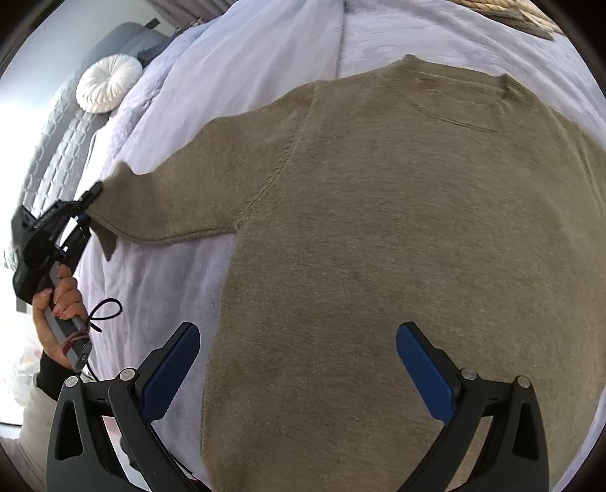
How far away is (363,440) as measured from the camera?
4.85 inches

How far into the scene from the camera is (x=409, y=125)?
15.9 centimetres

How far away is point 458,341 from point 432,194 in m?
0.103

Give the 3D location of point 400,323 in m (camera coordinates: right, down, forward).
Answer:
(0.067, 0.042, 0.139)

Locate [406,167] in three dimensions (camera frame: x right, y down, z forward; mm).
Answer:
(83, -70, 155)

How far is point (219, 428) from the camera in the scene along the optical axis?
0.173 meters

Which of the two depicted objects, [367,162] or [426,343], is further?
[367,162]

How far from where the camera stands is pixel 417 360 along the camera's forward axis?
0.081 m

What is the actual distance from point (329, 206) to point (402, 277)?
0.077 meters

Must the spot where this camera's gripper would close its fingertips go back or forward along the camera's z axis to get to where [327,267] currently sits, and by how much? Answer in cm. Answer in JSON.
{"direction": "forward", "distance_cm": 4.2}

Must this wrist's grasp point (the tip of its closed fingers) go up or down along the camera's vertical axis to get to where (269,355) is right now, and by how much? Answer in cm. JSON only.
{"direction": "down", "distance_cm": 4.0}

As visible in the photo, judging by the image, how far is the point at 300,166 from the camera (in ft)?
0.640

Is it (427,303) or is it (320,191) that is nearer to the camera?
(427,303)

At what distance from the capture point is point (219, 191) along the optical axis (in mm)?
235

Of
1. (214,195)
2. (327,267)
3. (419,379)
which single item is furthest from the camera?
(214,195)

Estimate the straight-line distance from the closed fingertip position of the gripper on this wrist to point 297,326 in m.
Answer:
0.042

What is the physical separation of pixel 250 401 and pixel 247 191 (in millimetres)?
192

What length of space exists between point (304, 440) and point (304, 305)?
11.0 centimetres

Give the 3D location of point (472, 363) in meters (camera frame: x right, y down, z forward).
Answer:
(0.111, 0.067, 0.107)

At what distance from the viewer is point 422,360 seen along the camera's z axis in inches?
3.05

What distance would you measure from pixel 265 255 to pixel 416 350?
14.2cm

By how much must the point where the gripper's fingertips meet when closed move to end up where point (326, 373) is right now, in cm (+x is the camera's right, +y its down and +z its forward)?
(1.8, 4.5, 2.2)

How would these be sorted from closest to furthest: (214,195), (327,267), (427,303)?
(427,303), (327,267), (214,195)

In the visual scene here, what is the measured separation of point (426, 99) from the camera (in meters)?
0.155

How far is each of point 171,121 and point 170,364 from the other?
428 millimetres

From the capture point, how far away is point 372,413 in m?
0.127
